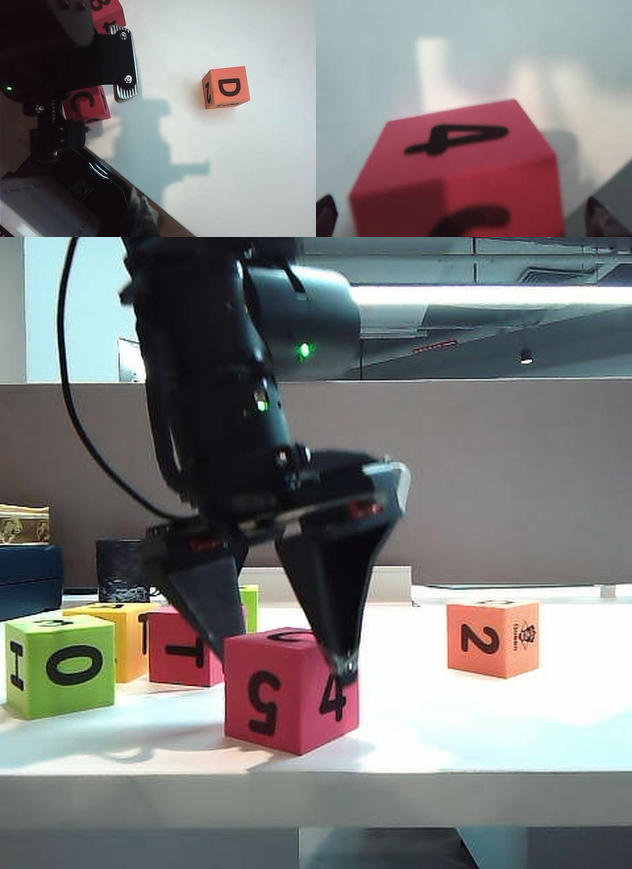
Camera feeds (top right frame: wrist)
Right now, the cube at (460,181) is 2.2 centimeters from the gripper tips.
